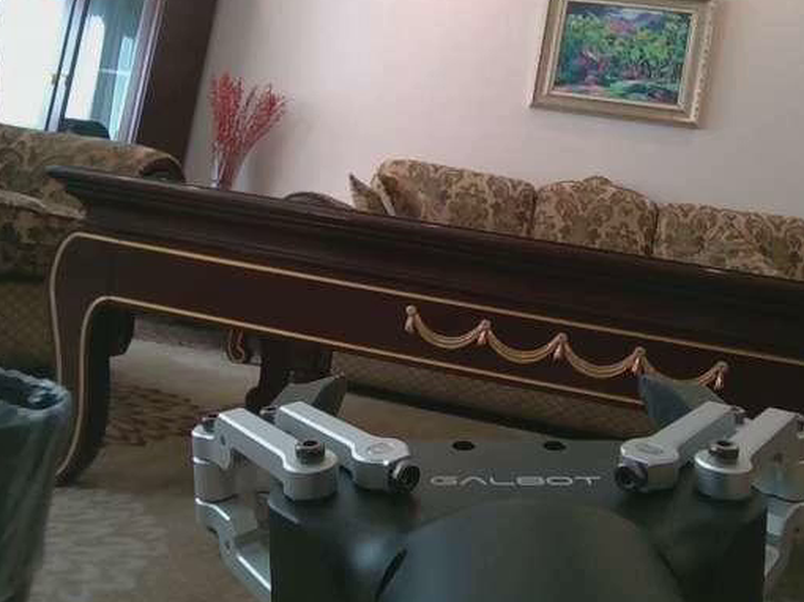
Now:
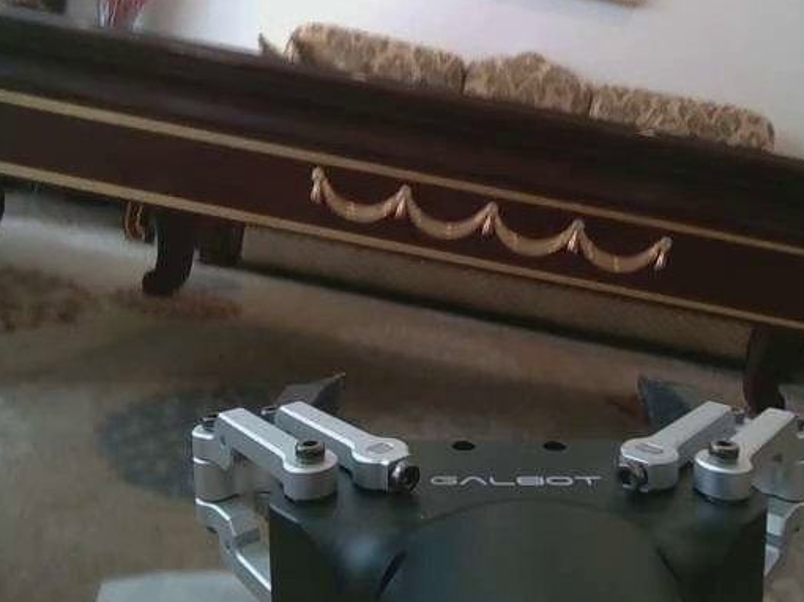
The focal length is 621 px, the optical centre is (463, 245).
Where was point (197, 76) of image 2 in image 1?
[315, 231]
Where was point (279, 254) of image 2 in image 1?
[366, 372]
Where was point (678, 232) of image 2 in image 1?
[734, 356]
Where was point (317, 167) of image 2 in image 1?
[410, 304]
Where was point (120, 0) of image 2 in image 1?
[231, 147]
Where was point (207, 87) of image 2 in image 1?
[322, 239]
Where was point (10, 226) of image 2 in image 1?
[135, 348]
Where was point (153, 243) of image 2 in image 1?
[253, 363]
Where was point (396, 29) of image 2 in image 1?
[470, 160]
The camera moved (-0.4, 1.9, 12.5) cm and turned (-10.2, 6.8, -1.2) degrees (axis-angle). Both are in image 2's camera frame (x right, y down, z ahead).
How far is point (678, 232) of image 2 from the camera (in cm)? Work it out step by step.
In image 1: (734, 356)
Lens distortion: small
Without the rotation = (734, 356) rotated by (10.2, -6.8, 1.2) degrees = (645, 246)
Parallax in x = 645 − 678 = -33 px
Pixels from centre = 645 − 463 = 182 px
Depth = (focal length × move right − pixels from centre × move ahead) / parallax = (621 × (-0.4) − 182 × 12.5) / (-33) = (-248.4 − 2275) / (-33) = -2523.4 / (-33) = 76.5 cm
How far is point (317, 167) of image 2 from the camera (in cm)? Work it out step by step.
In image 1: (410, 304)
Lens distortion: small
Without the rotation = (410, 304) rotated by (10.2, -6.8, 1.2) degrees = (334, 191)
Parallax in y = 191 − 167 = 24 px
Pixels from centre = 191 − 245 = -54 px
Depth = (focal length × move down − pixels from centre × move ahead) / parallax = (621 × 1.9 − (-54) × 12.5) / 24 = (1179.9 − (-675)) / 24 = 1854.9 / 24 = 77.3 cm
